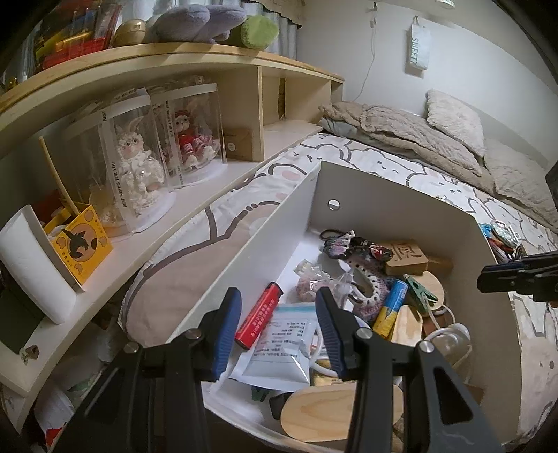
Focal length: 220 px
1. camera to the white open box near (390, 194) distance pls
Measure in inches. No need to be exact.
11 in
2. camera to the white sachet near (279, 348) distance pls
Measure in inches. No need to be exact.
6 in
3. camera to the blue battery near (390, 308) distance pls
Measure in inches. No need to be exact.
8 in
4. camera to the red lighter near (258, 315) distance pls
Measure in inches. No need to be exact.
8 in
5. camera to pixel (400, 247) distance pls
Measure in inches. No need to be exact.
11 in
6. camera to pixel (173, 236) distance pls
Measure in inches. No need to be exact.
13 in
